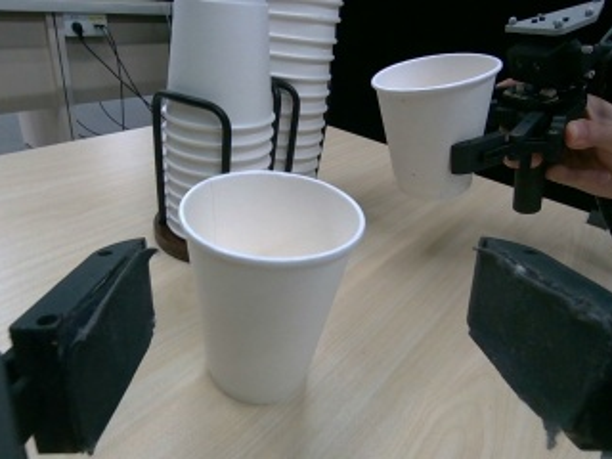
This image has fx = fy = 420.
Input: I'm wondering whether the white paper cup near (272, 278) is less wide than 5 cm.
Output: no
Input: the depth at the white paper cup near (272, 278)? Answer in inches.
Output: 6.6
